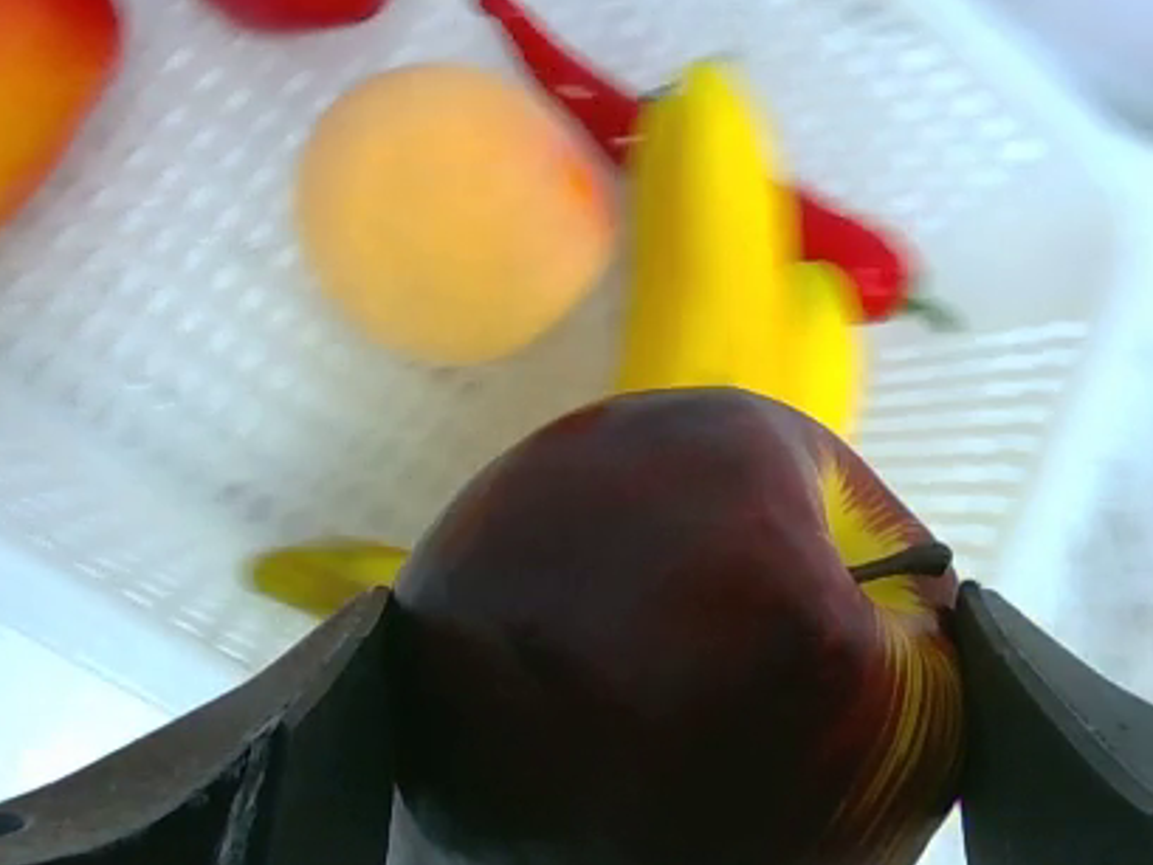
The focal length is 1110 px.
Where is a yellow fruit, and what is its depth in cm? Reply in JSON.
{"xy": [452, 212], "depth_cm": 27.1}
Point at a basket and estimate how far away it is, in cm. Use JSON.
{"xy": [128, 401], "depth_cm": 30.4}
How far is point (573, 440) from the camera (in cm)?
12.9
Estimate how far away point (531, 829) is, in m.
0.114
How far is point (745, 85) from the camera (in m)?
0.405
